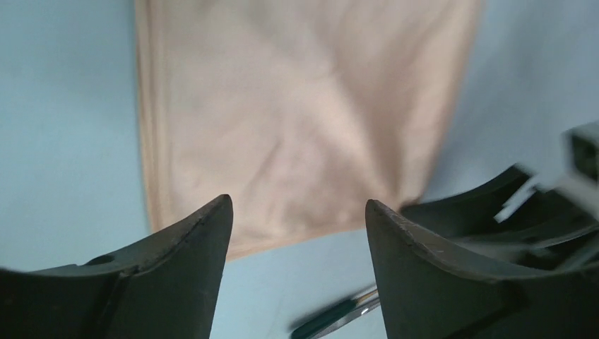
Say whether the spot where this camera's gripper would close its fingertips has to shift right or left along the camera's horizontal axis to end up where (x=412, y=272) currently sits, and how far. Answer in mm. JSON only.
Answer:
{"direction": "right", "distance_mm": 34}

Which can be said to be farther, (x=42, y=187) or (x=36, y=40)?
(x=42, y=187)

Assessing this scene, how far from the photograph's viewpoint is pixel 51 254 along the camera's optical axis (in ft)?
0.56

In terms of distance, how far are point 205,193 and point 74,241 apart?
0.08 meters

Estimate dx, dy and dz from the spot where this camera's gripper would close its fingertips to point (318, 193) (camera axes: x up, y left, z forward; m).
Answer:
(-0.001, -0.016, 0.105)

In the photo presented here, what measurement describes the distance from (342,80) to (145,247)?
18.0cm

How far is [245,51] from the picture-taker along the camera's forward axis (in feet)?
0.59

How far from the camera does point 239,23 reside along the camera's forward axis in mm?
174

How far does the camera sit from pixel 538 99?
0.38 metres

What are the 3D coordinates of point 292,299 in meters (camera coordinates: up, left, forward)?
(-0.123, 0.008, 0.290)

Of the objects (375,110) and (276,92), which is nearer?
(276,92)

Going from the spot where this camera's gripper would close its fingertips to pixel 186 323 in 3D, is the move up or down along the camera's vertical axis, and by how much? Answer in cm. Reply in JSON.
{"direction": "down", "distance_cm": 2.9}

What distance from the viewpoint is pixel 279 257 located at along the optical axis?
0.852 feet

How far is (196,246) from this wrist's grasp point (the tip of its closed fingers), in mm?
59

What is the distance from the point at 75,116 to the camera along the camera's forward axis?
0.15 metres

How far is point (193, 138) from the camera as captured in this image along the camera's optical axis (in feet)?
0.61

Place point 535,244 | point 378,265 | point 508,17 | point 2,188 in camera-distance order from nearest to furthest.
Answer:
point 378,265, point 2,188, point 535,244, point 508,17

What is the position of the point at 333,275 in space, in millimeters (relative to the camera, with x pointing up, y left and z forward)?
(-105, -32, 306)

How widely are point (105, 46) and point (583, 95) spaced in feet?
1.93

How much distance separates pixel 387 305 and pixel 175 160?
143mm

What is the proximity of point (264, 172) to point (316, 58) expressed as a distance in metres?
0.09

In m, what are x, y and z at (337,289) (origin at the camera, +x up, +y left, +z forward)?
(-0.124, -0.038, 0.318)

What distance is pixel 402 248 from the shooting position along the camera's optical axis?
9.7 cm

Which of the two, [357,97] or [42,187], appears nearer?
[42,187]

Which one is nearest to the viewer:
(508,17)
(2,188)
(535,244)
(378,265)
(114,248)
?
(378,265)

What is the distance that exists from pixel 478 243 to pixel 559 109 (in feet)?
1.06

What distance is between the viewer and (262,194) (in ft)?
0.74
